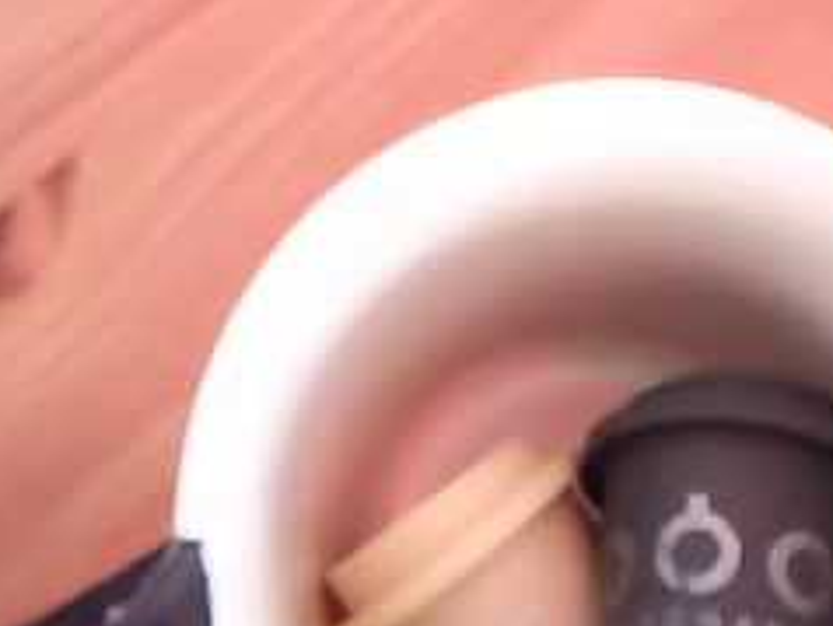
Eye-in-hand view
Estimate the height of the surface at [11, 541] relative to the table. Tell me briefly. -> It's 0.0 centimeters up.
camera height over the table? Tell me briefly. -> It's 22.3 centimeters up.
